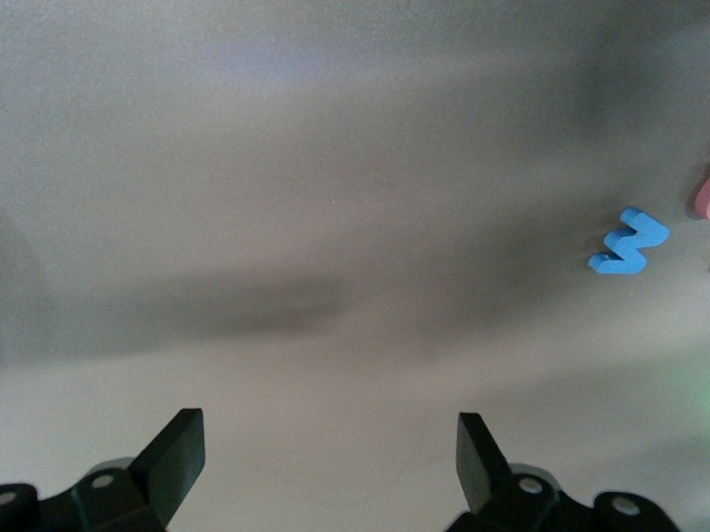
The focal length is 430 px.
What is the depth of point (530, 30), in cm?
16.6
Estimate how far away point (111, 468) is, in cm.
10.9
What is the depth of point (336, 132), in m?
0.171
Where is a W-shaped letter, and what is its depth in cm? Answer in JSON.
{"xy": [629, 243], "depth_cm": 23.2}
